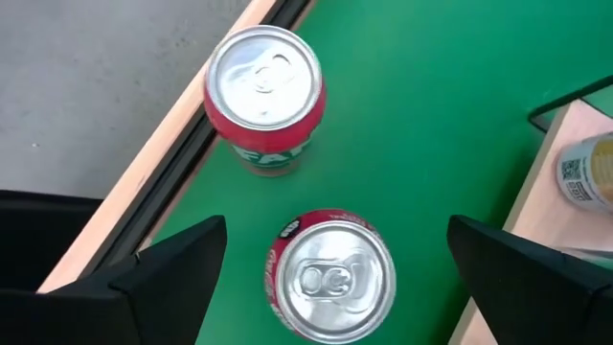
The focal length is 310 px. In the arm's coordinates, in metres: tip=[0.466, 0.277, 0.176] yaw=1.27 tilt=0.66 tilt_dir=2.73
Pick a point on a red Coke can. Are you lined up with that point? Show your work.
Red Coke can: at (329, 278)
Where the gripper would land if it went straight down: (326, 238)
Gap right in the picture ≈ 0.002 m
Gap up in the picture ≈ -0.016 m
Picture right, in the arm's axes = (cos(yaw), sin(yaw)) = (cos(1.27), sin(1.27)) = (0.296, 0.955)
Picture up, in the arm's axes = (-sin(yaw), cos(yaw)) = (-0.955, 0.296)
Move = gap right · picture right + gap up · picture up = 0.002 · (0.296, 0.955) + (-0.016) · (-0.955, 0.296) = (0.016, -0.003) m
Target = tip + move = (0.466, 0.277) + (0.016, -0.003) = (0.482, 0.274) m
Length of the move = √(0.016² + (-0.003)²) = 0.016 m
Lined up (within 0.02 m)? 0.016 < 0.02, so yes
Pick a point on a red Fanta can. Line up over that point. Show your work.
Red Fanta can: at (263, 101)
Where the gripper would land if it went straight down: (326, 238)
Gap right in the picture ≈ -0.029 m
Gap up in the picture ≈ 0.062 m
Picture right, in the arm's axes = (cos(yaw), sin(yaw)) = (cos(1.27), sin(1.27)) = (0.296, 0.955)
Picture up, in the arm's axes = (-sin(yaw), cos(yaw)) = (-0.955, 0.296)
Move = gap right · picture right + gap up · picture up = -0.029 · (0.296, 0.955) + 0.062 · (-0.955, 0.296) = (-0.068, -0.009) m
Target = tip + move = (0.466, 0.277) + (-0.068, -0.009) = (0.398, 0.268) m
Length of the move = √((-0.068)² + (-0.009)²) = 0.069 m
Lined up already (within 0.02 m)? 0.069 ≥ 0.02, so no
